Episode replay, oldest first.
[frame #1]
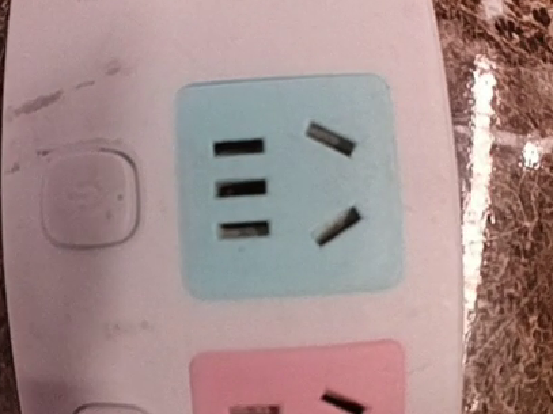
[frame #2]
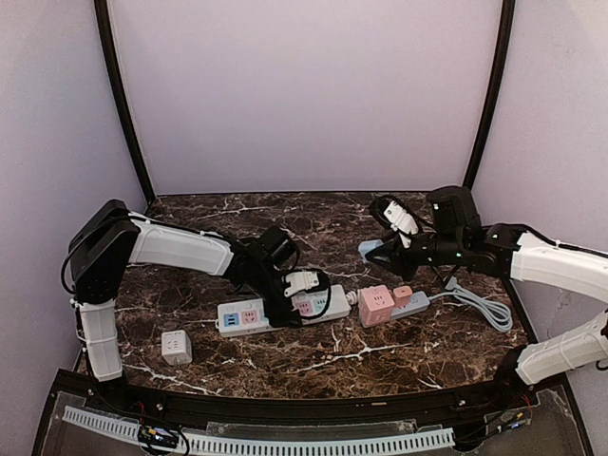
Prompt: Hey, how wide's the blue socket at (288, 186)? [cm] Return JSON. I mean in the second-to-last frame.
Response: {"result_cm": 3.4}

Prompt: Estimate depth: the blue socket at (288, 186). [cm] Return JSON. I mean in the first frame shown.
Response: {"result_cm": 6.9}

